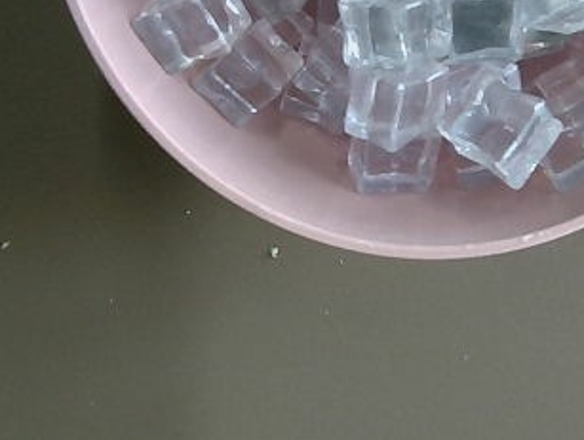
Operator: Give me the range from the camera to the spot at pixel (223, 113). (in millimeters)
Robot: 269 mm
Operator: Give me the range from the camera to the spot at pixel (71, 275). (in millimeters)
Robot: 339 mm
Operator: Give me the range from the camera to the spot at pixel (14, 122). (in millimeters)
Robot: 330 mm
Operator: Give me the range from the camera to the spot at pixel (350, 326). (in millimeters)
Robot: 338 mm
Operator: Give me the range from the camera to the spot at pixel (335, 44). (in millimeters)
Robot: 262 mm
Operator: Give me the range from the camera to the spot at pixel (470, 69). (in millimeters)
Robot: 243 mm
